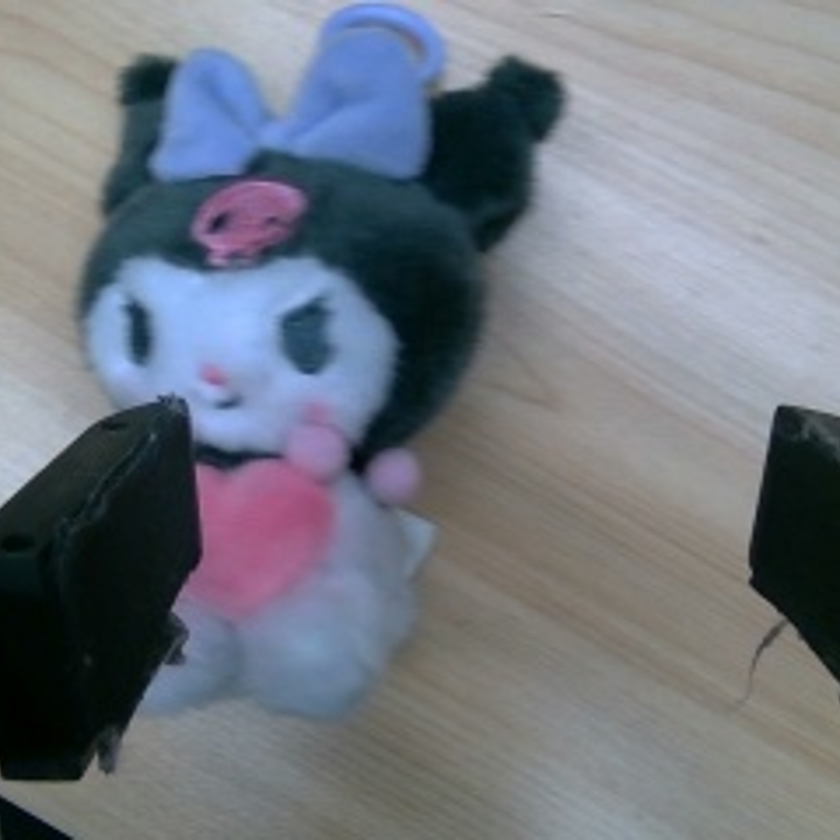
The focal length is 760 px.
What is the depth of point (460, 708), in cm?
16.5
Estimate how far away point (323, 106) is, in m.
0.129
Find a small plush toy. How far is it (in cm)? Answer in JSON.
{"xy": [281, 299], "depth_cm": 11.9}
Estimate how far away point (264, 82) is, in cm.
17.3
